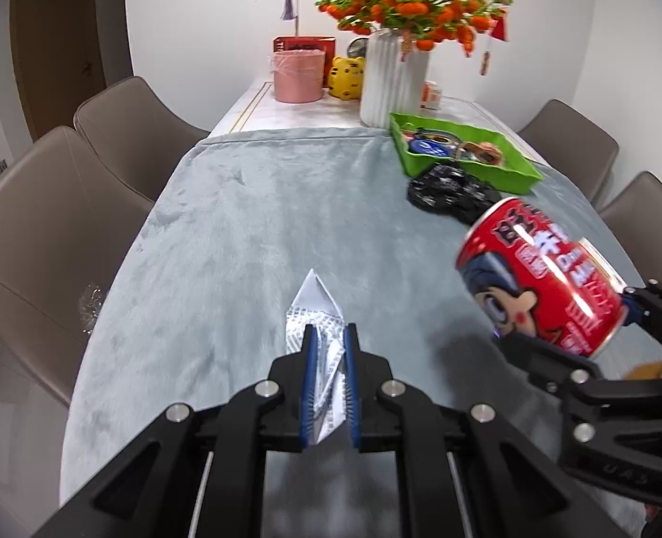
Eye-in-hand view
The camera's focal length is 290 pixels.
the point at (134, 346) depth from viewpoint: 20.0 cm.
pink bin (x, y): (298, 75)
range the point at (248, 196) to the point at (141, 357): 22.3 cm.
